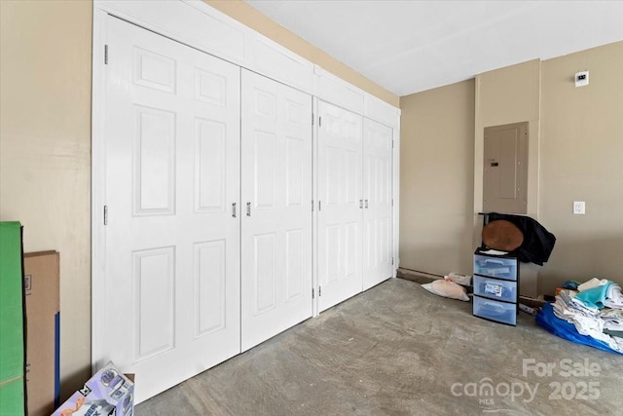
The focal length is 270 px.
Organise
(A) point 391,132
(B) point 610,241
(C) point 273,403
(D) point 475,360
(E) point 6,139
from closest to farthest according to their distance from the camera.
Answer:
(E) point 6,139
(C) point 273,403
(D) point 475,360
(B) point 610,241
(A) point 391,132

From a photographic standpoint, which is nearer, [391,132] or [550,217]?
[550,217]

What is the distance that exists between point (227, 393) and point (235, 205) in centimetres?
124

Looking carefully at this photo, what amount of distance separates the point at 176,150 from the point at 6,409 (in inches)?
54.2

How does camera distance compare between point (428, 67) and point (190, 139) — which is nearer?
point (190, 139)

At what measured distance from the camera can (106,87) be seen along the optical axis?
1.46 metres

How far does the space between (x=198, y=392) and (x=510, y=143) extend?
12.7 ft

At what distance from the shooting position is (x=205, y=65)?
6.08 ft

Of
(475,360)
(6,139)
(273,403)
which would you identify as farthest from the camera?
(475,360)

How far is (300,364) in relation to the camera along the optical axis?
2.00 meters

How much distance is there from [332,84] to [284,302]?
2302 millimetres

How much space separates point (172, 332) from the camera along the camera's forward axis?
1733 millimetres

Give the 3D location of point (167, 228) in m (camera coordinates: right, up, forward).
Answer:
(-0.91, -0.13, 1.70)

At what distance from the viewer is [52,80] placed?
4.33 feet

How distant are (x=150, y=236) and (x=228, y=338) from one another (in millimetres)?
962

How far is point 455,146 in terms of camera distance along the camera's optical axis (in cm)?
368

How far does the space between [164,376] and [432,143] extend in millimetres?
3969

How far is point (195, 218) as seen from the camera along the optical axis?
1.82 metres

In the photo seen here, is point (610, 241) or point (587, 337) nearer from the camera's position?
point (587, 337)

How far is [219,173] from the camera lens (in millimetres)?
1941

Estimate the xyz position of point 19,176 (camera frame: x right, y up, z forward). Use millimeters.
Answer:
(-1355, 145, 1251)

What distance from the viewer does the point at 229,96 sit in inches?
78.5

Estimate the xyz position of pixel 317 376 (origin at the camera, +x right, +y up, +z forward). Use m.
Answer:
(0.04, -1.17, 1.87)
